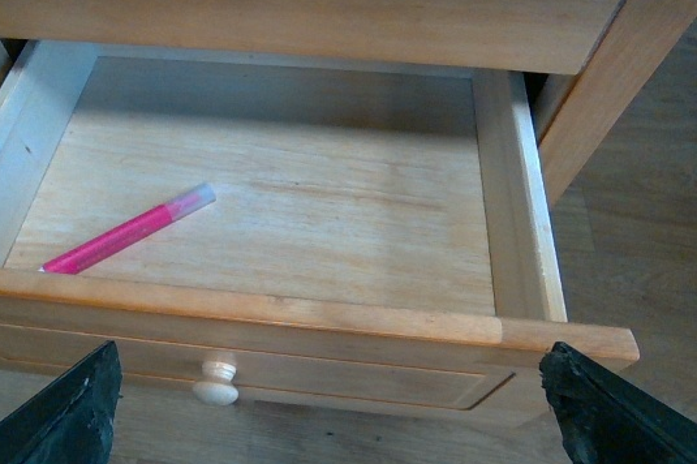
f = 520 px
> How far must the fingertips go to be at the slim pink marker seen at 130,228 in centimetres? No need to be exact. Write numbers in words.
twenty-eight centimetres
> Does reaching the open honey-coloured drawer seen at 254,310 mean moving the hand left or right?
left
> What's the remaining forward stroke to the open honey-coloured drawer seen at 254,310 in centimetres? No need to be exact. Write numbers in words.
ten centimetres
